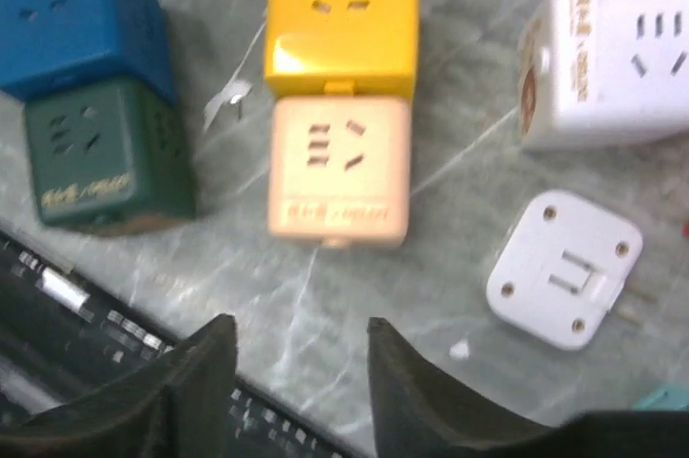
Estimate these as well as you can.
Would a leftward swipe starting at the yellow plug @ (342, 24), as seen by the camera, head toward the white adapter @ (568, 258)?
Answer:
no
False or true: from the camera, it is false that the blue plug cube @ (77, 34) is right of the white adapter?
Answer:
true
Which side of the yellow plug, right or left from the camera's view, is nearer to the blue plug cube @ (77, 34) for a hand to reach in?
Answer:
left
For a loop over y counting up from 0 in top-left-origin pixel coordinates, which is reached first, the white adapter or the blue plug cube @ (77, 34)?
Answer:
the blue plug cube
